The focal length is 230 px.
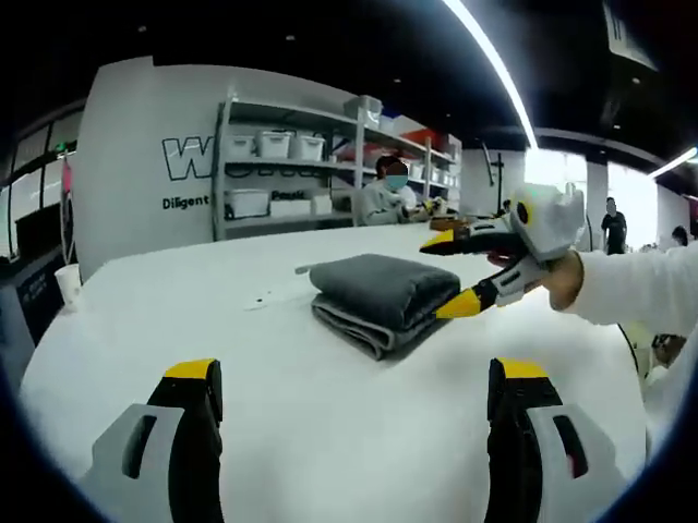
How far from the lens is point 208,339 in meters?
0.24

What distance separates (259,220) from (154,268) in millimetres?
1673

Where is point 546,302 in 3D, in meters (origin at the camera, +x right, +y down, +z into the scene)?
(0.408, 0.086, 0.356)

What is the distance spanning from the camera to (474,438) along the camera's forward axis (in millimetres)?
122

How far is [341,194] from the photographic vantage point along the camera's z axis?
9.906ft

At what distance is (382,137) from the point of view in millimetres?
2888

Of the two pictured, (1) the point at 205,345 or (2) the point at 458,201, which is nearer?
(1) the point at 205,345

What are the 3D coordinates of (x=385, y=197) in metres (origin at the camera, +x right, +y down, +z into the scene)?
(0.245, -0.490, 1.725)

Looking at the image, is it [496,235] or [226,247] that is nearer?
[496,235]

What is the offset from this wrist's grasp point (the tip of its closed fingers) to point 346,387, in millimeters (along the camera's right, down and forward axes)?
(-4, 66, 67)

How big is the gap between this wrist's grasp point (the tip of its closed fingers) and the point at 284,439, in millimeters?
95

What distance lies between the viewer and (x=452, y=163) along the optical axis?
4228mm

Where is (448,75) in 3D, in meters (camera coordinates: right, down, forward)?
(1.348, -2.632, 2.277)

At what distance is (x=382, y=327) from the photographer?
23.6 centimetres

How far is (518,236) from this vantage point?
21.8 cm

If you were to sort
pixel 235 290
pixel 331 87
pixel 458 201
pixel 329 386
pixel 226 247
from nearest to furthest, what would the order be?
pixel 329 386 → pixel 235 290 → pixel 226 247 → pixel 331 87 → pixel 458 201

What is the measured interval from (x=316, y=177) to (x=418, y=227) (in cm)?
195.9

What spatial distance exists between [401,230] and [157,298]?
1.15 meters

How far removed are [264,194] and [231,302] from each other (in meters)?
2.03

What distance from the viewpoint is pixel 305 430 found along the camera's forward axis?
13.9 cm

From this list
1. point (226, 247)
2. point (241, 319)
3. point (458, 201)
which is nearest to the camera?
point (241, 319)

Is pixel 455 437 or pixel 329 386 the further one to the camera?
pixel 329 386

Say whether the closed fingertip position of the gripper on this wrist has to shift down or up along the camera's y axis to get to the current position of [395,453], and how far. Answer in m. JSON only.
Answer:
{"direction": "down", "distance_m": 0.087}

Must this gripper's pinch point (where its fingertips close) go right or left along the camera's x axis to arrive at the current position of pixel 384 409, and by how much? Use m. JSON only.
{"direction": "right", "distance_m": 0.029}

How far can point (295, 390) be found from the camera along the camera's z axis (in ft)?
0.60

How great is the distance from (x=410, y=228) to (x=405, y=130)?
3559 mm

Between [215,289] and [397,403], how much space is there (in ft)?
1.23
